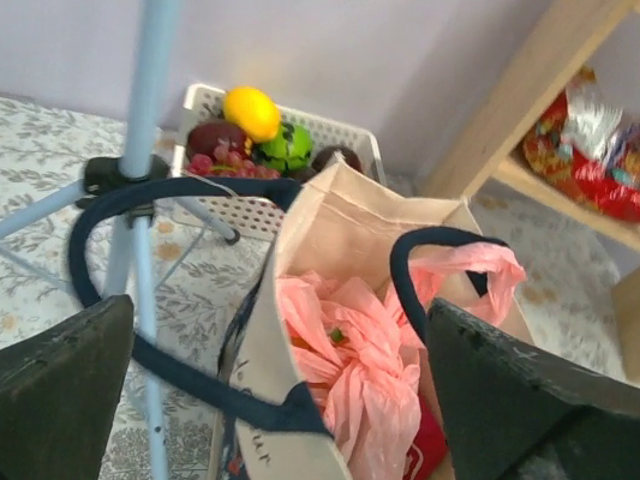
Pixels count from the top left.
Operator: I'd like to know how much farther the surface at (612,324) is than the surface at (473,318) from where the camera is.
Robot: Approximately 759 millimetres.
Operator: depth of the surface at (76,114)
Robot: Approximately 720 millimetres.
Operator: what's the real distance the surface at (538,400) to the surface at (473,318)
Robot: Approximately 38 millimetres.
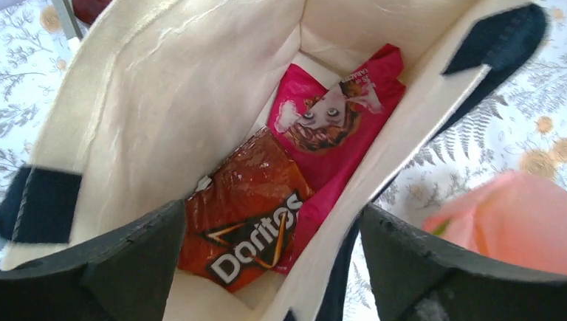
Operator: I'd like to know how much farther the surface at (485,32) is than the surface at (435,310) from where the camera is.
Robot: Approximately 88 millimetres.
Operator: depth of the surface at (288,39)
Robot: Approximately 337 millimetres.
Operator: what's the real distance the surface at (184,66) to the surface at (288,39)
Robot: Approximately 146 millimetres.
